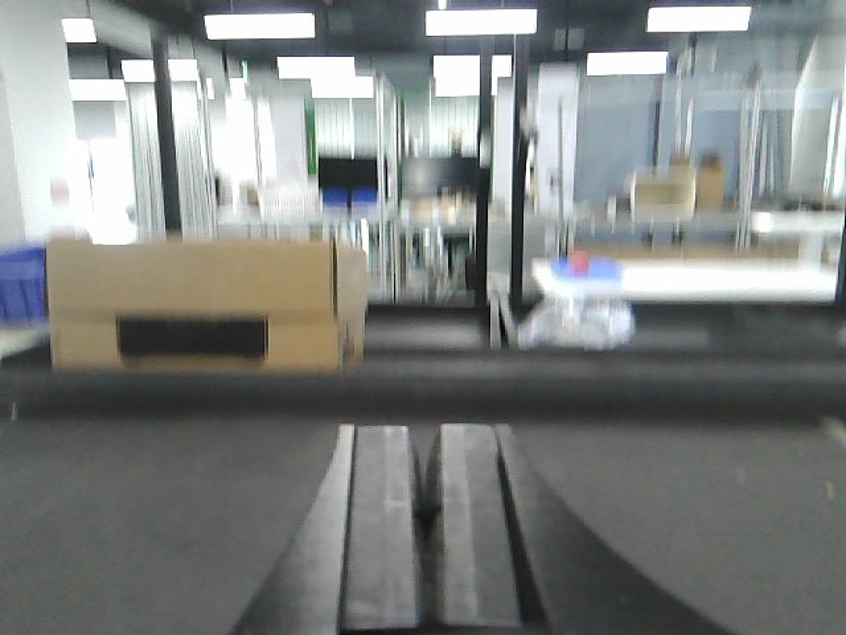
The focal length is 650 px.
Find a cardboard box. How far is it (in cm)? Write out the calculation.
Position in the image: (251, 304)
Endpoints: (206, 244), (206, 368)
Apparent span = 368 - 244 = 124 px
True span ≈ 20.0 cm
Distance = focal length · true span / apparent span = 650 · 20.0 / 124 = 104.8 cm
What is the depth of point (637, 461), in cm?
86.9
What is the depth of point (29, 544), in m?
0.714
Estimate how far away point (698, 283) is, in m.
2.211
